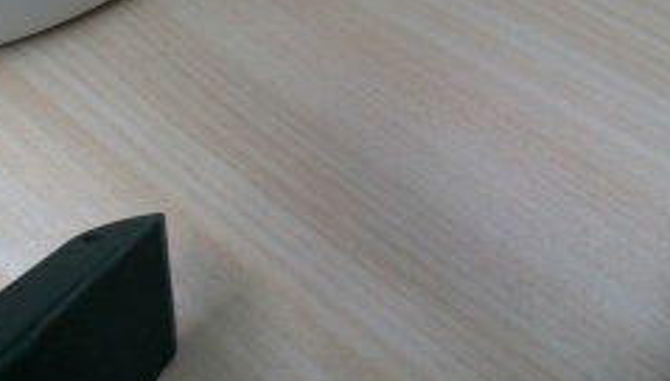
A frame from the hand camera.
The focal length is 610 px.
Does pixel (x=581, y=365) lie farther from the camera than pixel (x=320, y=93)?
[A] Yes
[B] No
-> [B]
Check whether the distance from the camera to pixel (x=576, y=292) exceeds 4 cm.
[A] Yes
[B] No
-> [A]
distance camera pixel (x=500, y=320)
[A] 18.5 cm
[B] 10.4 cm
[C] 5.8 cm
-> [B]
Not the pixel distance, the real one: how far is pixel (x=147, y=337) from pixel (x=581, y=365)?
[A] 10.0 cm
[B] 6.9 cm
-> [B]
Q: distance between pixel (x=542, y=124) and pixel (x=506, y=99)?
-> 0.9 cm
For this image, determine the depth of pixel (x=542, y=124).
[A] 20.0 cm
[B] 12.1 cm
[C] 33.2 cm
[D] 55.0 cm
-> [B]
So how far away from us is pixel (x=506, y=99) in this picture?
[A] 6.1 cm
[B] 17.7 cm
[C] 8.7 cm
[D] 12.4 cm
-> [D]
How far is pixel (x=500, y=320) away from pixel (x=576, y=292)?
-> 1.5 cm
